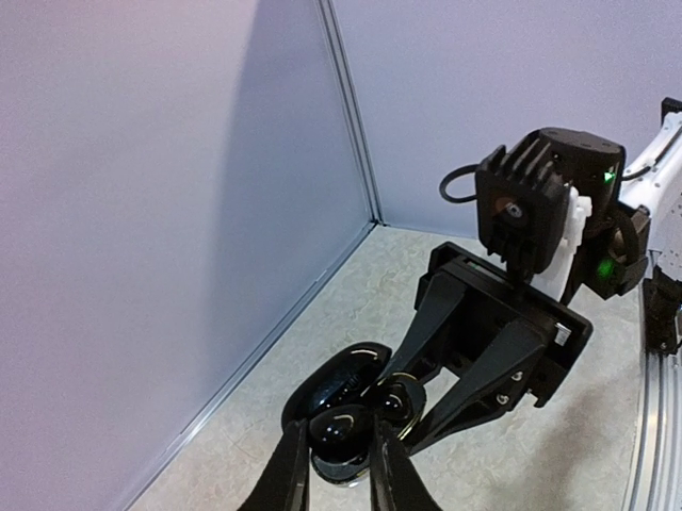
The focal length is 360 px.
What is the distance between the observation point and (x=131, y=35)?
0.42m

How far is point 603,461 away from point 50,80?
945 millimetres

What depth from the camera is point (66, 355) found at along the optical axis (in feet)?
1.39

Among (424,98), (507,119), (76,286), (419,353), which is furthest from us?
(424,98)

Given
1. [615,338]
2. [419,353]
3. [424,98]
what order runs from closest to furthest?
[419,353], [615,338], [424,98]

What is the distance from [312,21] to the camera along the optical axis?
0.73m

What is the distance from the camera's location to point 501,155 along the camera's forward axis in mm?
123

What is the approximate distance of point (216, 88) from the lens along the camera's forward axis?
0.57 metres

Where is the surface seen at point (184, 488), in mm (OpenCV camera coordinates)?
(-266, 413, 500)

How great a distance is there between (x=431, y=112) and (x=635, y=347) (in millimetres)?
672

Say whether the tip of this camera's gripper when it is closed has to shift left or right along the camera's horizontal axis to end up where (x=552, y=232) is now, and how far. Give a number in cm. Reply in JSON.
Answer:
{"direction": "right", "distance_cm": 8.1}

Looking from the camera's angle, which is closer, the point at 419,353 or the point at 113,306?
the point at 419,353

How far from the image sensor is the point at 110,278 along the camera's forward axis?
47.6cm

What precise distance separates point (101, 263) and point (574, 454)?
0.76m

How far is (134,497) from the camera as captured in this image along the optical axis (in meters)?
0.49

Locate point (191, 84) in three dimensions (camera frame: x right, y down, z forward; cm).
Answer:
(-24.6, -27.9, 53.2)

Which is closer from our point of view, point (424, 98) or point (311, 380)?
point (311, 380)

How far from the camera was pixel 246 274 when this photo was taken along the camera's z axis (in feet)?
2.33

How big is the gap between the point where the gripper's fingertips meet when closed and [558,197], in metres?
0.10

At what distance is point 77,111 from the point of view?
0.39 meters

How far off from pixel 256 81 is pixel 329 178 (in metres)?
0.32

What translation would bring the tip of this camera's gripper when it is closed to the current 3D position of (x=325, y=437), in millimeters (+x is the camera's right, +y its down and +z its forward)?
(-4, -4, -6)

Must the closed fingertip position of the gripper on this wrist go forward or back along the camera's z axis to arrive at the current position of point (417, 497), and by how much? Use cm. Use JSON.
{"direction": "back", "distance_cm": 3.5}

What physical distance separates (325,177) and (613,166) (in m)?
0.73

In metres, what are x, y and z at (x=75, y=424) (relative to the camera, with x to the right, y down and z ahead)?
(-0.422, 0.278, 0.431)

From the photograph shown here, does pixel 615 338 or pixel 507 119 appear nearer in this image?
pixel 615 338

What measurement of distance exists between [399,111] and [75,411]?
3.016 ft
